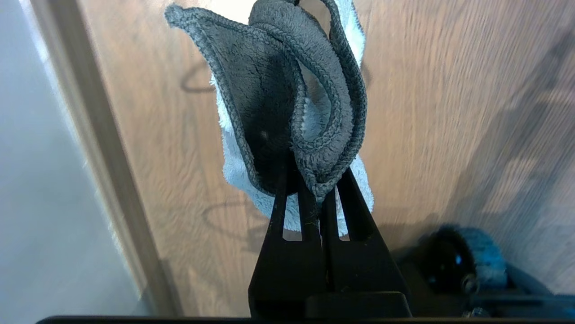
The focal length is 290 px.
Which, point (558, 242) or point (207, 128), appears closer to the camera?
point (207, 128)

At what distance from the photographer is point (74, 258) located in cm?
40.0

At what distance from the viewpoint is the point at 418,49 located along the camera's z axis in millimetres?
407

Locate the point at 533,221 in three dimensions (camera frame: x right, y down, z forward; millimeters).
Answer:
(484, 111, 574)

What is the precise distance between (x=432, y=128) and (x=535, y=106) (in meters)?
0.155

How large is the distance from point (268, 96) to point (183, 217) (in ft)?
1.612

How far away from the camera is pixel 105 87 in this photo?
0.424 meters

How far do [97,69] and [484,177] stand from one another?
25.56 inches

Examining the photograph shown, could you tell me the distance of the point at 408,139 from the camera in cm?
48.3

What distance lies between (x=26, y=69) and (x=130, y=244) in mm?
314

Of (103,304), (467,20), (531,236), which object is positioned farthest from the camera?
(531,236)

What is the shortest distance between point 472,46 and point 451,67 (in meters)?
0.036

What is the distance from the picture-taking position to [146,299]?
59.2 centimetres

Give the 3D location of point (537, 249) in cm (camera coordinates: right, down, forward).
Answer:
(52.3, 17.7, 61.2)

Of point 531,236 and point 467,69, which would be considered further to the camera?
point 531,236

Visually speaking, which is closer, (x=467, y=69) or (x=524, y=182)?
(x=467, y=69)

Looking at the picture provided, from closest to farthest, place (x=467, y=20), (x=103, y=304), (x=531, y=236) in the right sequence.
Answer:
1. (x=467, y=20)
2. (x=103, y=304)
3. (x=531, y=236)

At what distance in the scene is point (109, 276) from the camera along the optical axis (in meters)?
0.478

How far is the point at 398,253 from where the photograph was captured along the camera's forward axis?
621 millimetres

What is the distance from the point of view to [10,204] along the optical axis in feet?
1.000

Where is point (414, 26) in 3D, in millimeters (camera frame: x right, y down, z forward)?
(169, -186, 391)

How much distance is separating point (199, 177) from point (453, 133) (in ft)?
1.418

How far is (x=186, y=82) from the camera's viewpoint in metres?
0.426
